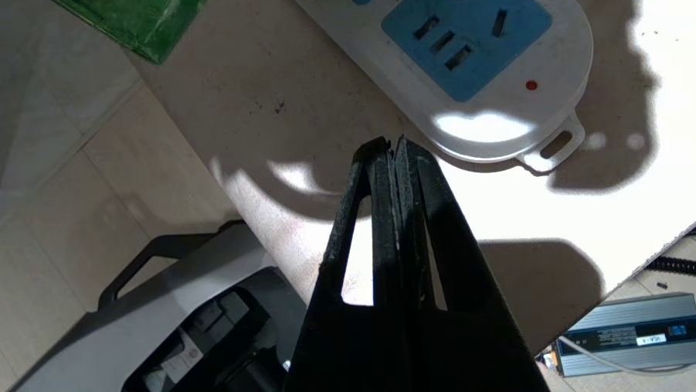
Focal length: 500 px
1. From where this photo was taken, how far away is the spot at x=151, y=110?
A: 1.077 m
B: 1.818 m
A
2. From where this photo was taken, how far away is the spot at x=574, y=230?
A: 0.152 m
B: 0.071 m
A
3. From where this photo was taken, how far away is the grey power adapter at pixel x=632, y=345?
A: 0.424 m
B: 0.800 m
B
